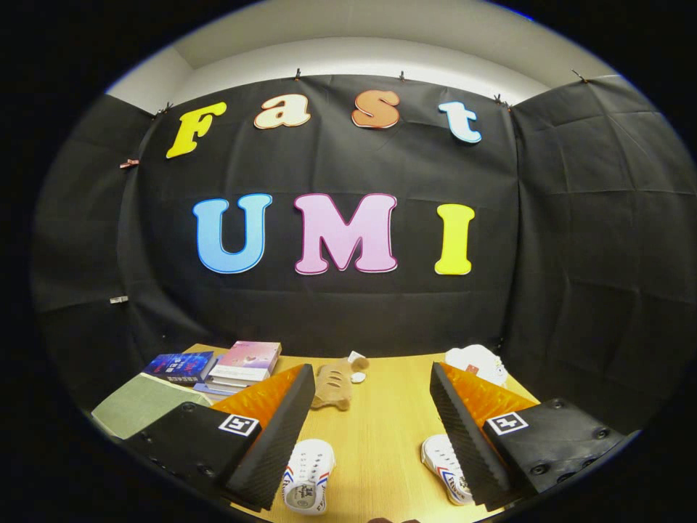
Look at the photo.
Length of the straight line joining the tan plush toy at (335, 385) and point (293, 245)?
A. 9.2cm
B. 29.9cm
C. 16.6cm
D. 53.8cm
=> D
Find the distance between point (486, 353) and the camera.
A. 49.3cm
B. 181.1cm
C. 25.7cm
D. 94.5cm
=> A
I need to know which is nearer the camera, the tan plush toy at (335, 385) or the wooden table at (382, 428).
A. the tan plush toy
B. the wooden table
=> B
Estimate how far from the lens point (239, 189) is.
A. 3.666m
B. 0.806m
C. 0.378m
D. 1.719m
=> B
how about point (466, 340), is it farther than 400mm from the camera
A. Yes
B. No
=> A
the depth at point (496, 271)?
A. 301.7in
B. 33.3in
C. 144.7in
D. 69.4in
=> B
